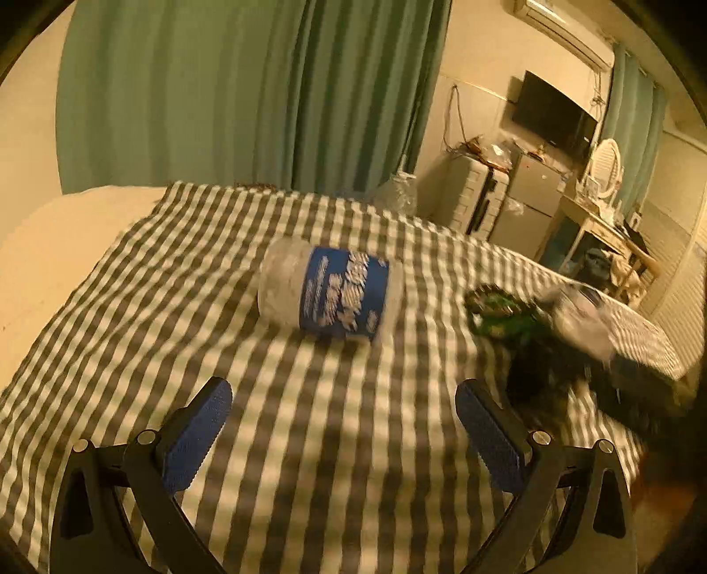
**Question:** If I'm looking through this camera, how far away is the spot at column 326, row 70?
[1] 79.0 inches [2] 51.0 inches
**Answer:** [2] 51.0 inches

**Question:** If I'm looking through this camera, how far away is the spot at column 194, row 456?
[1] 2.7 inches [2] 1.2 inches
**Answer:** [1] 2.7 inches

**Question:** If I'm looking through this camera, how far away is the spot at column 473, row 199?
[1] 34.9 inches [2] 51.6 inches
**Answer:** [2] 51.6 inches

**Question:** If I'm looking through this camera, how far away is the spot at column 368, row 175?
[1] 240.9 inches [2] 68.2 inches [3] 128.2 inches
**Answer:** [2] 68.2 inches

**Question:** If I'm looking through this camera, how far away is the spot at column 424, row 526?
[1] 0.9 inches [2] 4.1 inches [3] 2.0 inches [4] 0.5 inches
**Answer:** [2] 4.1 inches

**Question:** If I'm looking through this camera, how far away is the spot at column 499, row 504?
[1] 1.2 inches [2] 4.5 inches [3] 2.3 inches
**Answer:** [2] 4.5 inches

